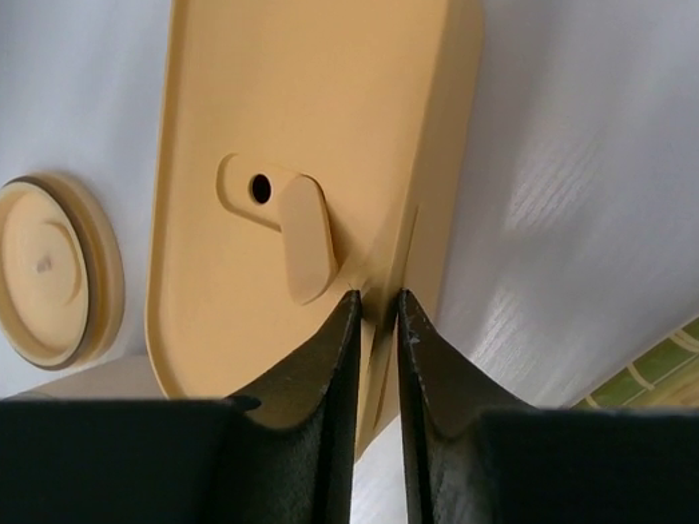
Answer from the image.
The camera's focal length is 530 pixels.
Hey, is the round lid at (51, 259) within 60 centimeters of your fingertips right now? Yes.
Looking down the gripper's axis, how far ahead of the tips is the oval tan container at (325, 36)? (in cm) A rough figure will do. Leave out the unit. 6
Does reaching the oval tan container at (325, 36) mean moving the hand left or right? left
